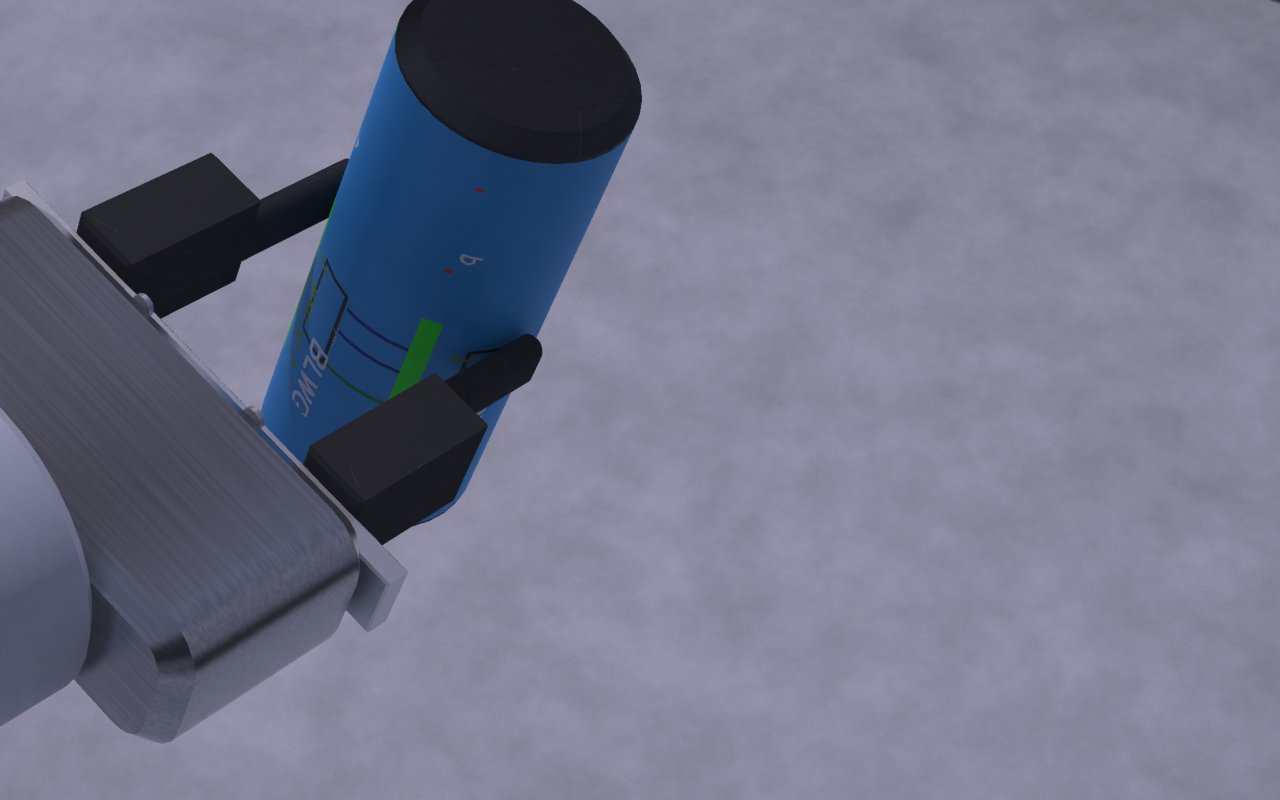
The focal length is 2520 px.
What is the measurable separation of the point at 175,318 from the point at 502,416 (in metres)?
0.225

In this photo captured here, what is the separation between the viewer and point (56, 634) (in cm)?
45.7

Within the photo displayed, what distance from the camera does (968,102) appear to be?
1.738 meters

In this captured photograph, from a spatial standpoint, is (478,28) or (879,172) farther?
(879,172)

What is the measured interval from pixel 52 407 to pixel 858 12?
4.510ft

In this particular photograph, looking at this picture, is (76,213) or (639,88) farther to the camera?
(76,213)

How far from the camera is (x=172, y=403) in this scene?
490 millimetres

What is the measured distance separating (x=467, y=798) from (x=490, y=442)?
0.252m

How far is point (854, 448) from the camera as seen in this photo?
1532mm

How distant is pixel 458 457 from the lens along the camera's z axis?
0.522 m

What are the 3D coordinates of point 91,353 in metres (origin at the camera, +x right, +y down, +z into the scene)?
(-0.107, -0.009, 0.491)

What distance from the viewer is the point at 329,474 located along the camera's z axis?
501mm

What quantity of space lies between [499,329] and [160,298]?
0.237 ft

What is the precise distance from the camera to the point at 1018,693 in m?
1.415

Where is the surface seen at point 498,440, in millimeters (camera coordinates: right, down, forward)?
(-86, 25, 1534)

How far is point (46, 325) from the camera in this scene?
1.614 ft

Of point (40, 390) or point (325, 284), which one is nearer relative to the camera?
point (40, 390)
